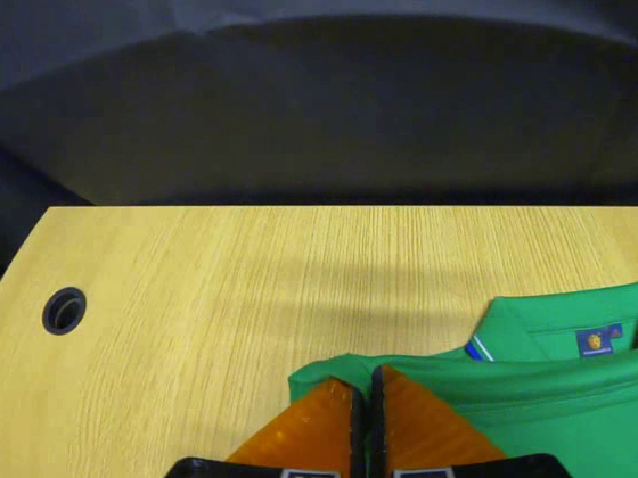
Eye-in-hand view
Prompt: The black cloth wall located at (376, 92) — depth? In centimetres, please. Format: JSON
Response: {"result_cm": 21.9}

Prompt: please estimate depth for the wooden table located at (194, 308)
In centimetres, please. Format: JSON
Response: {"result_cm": 25.1}

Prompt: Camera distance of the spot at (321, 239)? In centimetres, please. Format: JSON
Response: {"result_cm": 28.1}

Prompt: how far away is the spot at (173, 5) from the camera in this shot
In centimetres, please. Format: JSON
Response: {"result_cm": 17.9}

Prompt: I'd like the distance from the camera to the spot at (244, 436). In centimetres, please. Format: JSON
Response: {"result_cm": 17.9}

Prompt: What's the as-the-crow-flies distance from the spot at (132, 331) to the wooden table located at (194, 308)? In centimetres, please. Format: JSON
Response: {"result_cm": 5.6}

